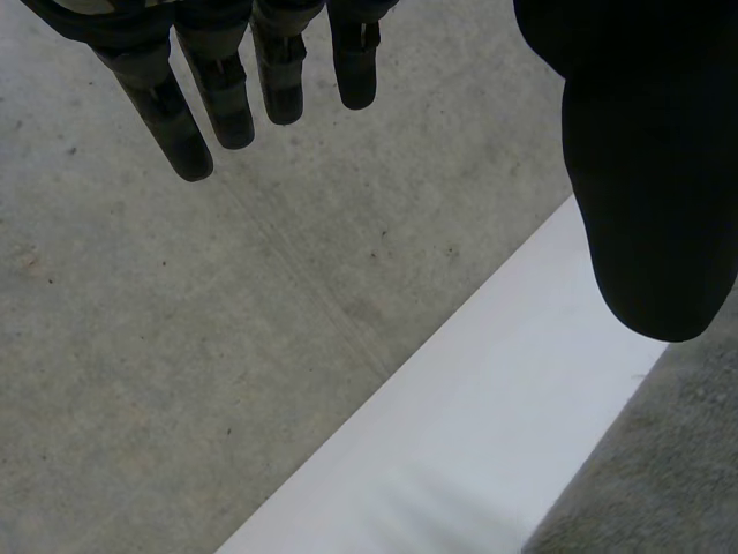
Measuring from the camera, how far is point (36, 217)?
0.524 metres

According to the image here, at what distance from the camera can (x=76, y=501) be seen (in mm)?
508

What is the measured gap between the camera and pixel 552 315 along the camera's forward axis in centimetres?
48.4

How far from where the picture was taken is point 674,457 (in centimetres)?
25.0

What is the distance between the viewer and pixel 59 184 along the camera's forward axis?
53.7cm

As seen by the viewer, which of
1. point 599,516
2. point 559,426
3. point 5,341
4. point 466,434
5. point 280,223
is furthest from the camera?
point 280,223

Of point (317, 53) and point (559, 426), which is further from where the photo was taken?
point (317, 53)

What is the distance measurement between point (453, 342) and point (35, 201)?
54.3 centimetres

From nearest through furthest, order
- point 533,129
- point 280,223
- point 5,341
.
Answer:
point 5,341
point 280,223
point 533,129

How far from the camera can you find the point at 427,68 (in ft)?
2.478

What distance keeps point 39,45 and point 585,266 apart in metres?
0.711

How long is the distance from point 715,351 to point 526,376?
0.154m

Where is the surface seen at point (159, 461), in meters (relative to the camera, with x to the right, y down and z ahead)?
(-0.254, 0.218, 0.543)

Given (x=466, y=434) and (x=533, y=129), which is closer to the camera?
(x=466, y=434)

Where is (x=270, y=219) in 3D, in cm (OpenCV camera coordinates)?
(-13.8, -8.5, 62.8)

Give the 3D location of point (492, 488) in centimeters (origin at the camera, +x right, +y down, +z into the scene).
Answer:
(8.8, 14.9, 32.4)

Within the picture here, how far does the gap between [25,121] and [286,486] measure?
54.5cm

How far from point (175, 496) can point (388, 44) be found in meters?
0.723

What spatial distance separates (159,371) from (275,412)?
0.154m

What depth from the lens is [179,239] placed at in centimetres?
58.0

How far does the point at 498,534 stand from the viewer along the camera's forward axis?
11.19 inches

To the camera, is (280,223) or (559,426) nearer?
(559,426)

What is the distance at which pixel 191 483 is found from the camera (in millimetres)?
554
